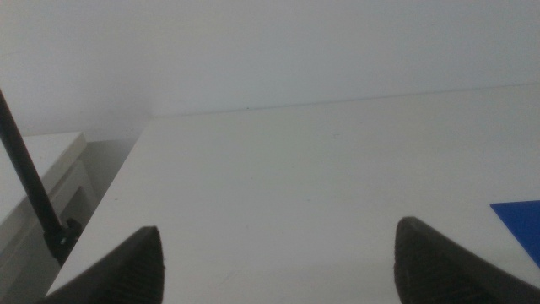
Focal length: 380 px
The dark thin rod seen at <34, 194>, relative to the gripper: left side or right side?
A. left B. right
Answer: A
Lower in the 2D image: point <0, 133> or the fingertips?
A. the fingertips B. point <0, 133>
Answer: A
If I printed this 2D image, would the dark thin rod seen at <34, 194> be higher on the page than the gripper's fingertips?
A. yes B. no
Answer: A
